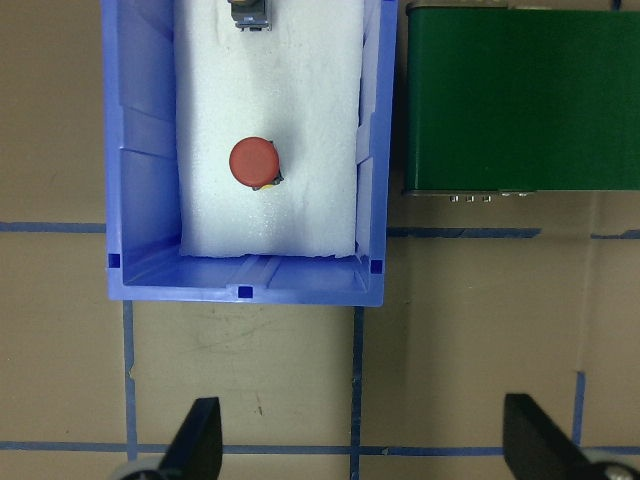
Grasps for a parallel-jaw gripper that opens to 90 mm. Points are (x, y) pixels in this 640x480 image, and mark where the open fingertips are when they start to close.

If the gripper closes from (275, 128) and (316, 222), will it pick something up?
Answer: No

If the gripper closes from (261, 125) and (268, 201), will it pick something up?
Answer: Yes

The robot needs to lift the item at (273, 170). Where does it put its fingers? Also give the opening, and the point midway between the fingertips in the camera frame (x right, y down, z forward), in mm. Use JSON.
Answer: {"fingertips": [[244, 197], [273, 130]], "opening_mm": 60, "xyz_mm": [-52, -63, 381]}

